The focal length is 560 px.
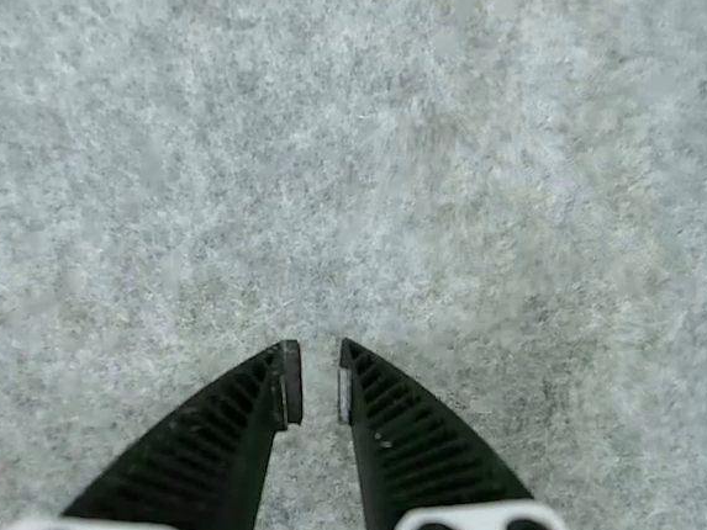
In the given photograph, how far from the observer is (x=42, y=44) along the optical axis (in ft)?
0.47

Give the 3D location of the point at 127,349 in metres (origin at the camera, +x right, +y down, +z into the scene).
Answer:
(-0.064, 0.024, 0.156)

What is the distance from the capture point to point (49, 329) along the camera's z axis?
0.500 ft

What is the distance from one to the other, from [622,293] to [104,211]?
14.9cm

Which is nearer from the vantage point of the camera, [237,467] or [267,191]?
[237,467]

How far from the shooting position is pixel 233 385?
11.3cm

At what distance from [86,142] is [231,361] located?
7.1 centimetres

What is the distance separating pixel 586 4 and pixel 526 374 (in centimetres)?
10.5

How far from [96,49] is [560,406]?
0.541ft

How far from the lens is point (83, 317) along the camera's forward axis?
6.02 inches

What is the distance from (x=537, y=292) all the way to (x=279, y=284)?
75 mm

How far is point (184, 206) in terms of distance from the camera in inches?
5.97

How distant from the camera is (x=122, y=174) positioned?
0.488 feet

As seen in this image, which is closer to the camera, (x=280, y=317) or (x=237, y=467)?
(x=237, y=467)

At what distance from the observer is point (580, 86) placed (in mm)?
159

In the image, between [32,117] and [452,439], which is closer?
[452,439]

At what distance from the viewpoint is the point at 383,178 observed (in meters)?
0.16

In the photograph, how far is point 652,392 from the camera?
17.5 centimetres

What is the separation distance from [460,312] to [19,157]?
12.9 centimetres

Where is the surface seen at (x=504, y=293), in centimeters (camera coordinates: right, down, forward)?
(4.4, 0.8, 16.6)

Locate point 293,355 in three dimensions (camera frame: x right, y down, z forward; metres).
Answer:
(-0.014, 0.020, 0.125)
